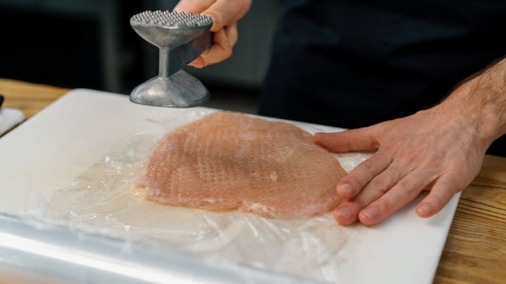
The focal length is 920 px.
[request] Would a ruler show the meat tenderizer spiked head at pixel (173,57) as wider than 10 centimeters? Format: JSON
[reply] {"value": false}
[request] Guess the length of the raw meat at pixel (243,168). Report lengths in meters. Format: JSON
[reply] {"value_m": 0.195}
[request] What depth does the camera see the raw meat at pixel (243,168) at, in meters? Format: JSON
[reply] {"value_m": 0.933}
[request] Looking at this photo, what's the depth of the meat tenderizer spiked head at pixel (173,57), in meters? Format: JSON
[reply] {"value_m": 0.866}
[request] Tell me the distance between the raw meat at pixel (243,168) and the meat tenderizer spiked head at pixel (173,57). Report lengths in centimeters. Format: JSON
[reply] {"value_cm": 14.1}
